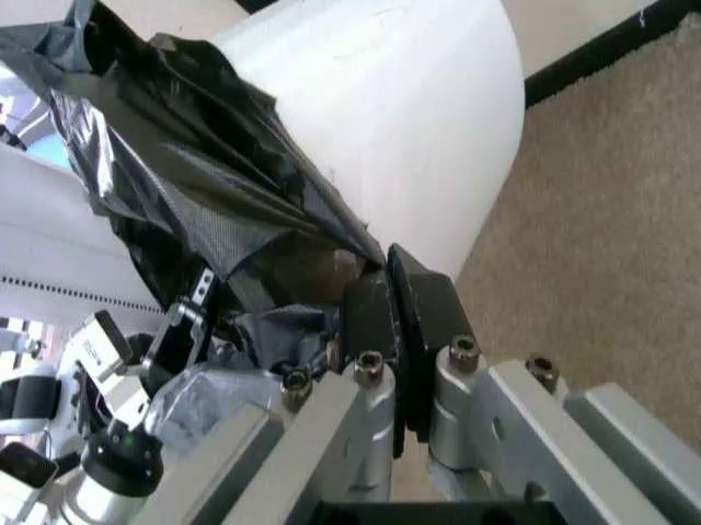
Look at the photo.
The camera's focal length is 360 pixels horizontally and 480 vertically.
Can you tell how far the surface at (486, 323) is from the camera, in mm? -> about 632mm
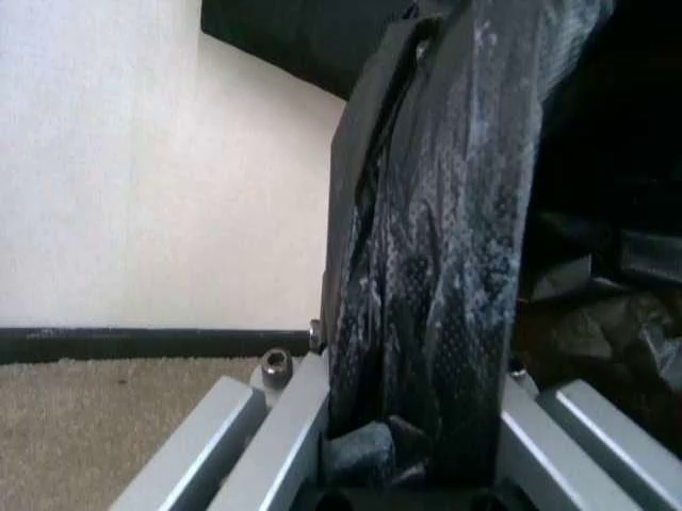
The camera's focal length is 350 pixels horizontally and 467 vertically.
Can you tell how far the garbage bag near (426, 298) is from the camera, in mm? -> about 71mm
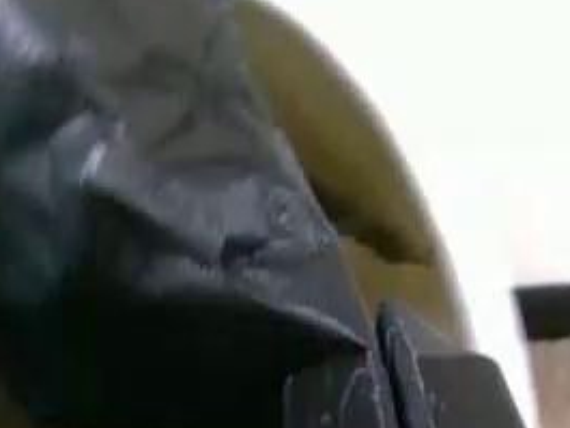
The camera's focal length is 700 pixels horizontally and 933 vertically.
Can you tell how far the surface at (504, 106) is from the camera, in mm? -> about 552mm
